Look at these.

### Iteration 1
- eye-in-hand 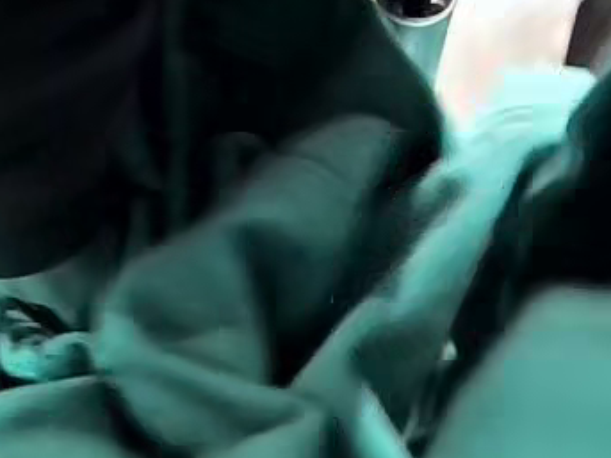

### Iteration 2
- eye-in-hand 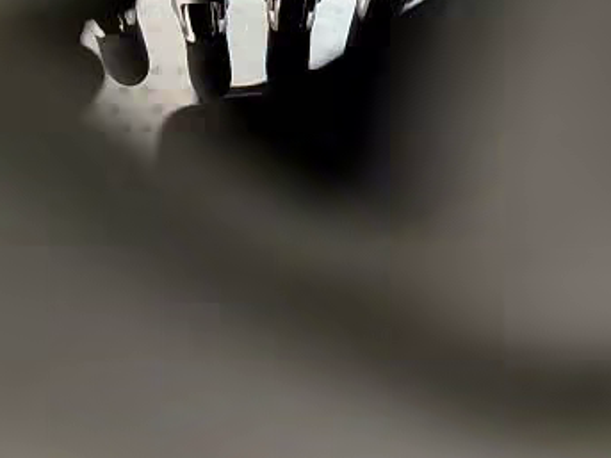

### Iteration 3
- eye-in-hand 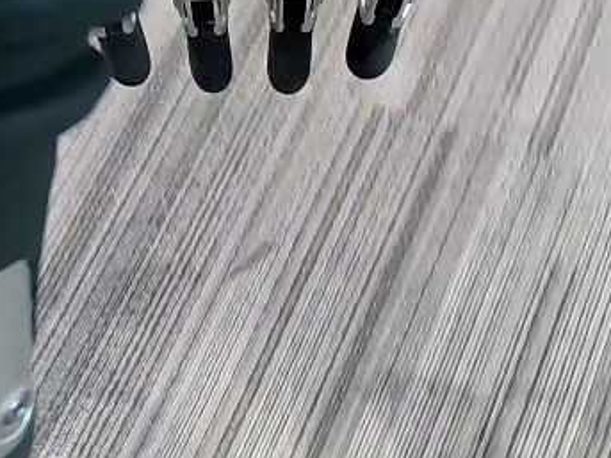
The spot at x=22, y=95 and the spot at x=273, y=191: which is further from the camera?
spot at x=273, y=191

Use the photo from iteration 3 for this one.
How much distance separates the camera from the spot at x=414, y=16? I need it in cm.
53.7

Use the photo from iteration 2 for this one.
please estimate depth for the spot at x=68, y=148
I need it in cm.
4.5

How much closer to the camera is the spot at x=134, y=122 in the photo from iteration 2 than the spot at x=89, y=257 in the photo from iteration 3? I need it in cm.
39.7

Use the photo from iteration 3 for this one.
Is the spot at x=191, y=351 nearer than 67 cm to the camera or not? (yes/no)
yes

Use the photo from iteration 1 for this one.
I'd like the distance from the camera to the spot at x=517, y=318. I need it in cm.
8.3

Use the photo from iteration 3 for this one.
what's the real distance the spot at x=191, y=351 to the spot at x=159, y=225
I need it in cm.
11.5

